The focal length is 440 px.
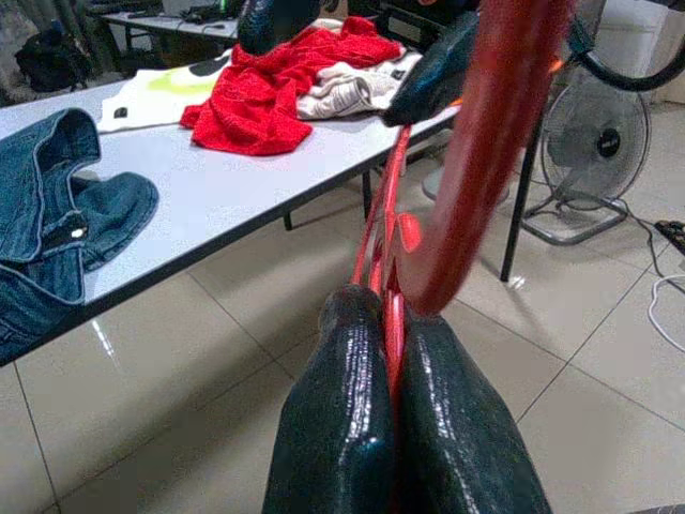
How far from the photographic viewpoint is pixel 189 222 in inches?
16.97

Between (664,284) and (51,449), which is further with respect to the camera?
(664,284)

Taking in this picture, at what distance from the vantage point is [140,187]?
467 mm

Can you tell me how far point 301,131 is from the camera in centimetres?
58.5

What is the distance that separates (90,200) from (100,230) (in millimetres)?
78

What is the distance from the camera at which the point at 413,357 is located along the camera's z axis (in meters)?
0.068

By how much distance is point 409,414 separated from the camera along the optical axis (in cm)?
6.2

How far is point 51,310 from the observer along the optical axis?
29.9cm

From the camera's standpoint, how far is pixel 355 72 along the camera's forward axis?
2.284 feet

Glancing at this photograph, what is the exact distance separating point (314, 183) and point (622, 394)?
0.994 m

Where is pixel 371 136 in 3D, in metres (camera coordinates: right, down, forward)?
(0.031, -0.163, 0.585)

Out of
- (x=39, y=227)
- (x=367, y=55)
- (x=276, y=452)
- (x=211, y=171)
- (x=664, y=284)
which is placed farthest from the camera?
(x=664, y=284)

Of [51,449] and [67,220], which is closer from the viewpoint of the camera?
[67,220]

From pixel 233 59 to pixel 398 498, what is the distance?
82.8cm

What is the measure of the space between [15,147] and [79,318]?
0.772ft

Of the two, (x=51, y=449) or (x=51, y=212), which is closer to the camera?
(x=51, y=212)

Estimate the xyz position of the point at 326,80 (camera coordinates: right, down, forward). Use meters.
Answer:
(-0.036, -0.290, 0.710)

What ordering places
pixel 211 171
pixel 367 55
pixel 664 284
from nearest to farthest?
pixel 211 171
pixel 367 55
pixel 664 284

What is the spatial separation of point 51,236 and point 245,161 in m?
0.237

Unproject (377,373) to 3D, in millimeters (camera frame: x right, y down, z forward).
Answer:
(4, 17, 64)

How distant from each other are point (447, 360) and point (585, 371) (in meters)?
1.229

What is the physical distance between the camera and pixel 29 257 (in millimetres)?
323

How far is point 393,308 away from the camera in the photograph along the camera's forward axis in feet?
0.247
